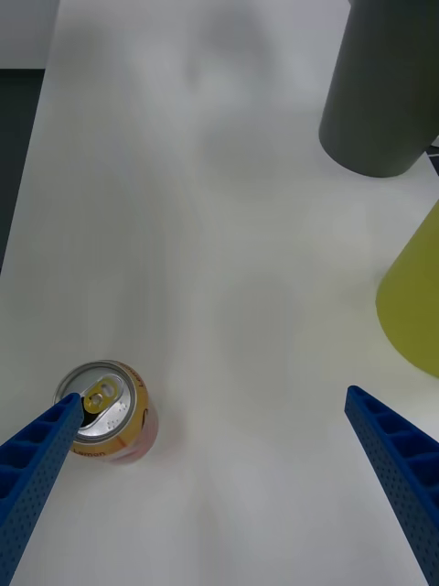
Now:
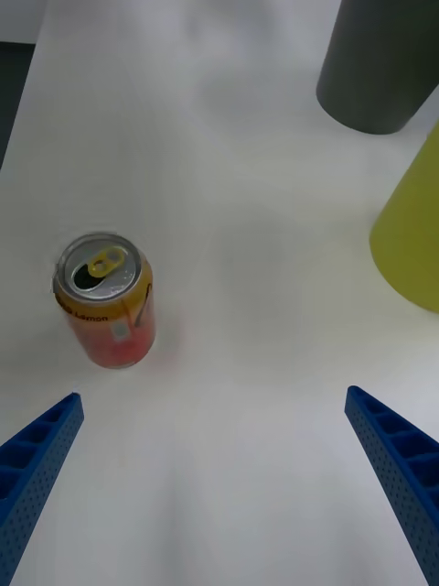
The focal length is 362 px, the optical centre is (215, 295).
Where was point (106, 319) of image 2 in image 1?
[104, 452]
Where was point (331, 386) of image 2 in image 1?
[337, 470]
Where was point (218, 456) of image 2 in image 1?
[224, 553]
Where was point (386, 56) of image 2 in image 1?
[386, 108]
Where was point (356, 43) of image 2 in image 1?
[355, 95]
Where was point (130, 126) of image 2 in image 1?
[130, 192]
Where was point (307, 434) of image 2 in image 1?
[314, 525]
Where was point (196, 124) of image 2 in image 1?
[196, 182]
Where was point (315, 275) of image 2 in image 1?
[319, 345]
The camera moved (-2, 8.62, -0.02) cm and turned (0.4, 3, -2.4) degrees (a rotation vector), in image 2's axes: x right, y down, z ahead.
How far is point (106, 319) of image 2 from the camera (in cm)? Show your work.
In image 1: (104, 452)
Lens distortion: small
Without the rotation = (104, 452) rotated by (-0.4, -3, 2.4) degrees = (76, 453)
Shift in y = 453 − 319 = 134 px
Pixels from centre = 453 − 295 = 158 px
Depth = (focal length × move down − pixels from centre × move ahead) ÷ shift = (362 × 8.62 − 158 × (-0.02)) ÷ 134 = (3120.44 − (-3.16)) ÷ 134 = 3123.6 ÷ 134 = 23.3 cm
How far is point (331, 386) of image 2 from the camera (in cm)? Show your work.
In image 1: (337, 470)
Lens distortion: small
Without the rotation = (337, 470) rotated by (-0.4, -3, 2.4) degrees = (309, 475)
Shift in y = 475 − 386 = 89 px
Pixels from centre = 475 − 295 = 180 px
Depth = (focal length × move down − pixels from centre × move ahead) ÷ shift = (362 × 8.62 − 180 × (-0.02)) ÷ 89 = (3120.44 − (-3.6)) ÷ 89 = 3124.04 ÷ 89 = 35.1 cm
